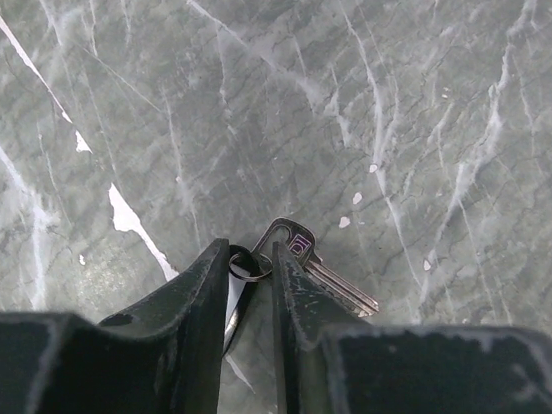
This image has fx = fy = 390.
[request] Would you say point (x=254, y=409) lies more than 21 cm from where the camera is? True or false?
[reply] false
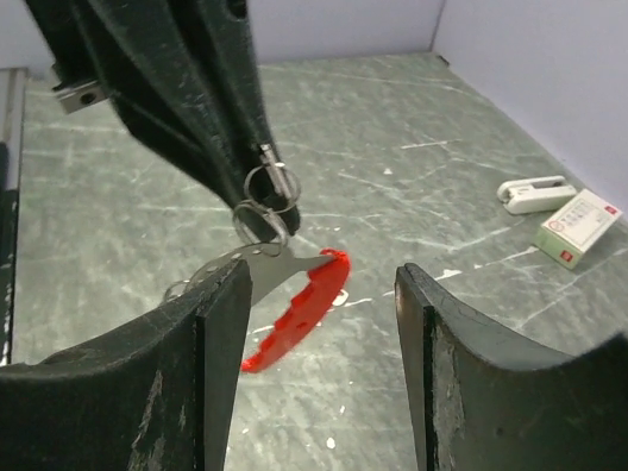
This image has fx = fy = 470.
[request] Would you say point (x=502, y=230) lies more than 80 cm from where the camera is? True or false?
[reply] false
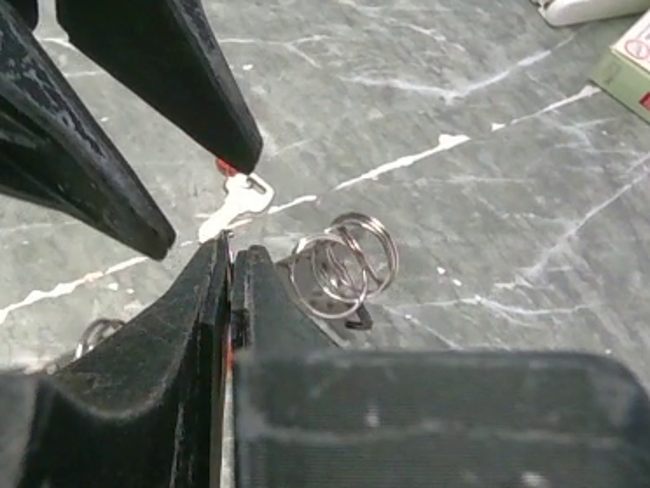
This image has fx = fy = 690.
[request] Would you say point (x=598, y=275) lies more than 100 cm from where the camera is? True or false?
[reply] false
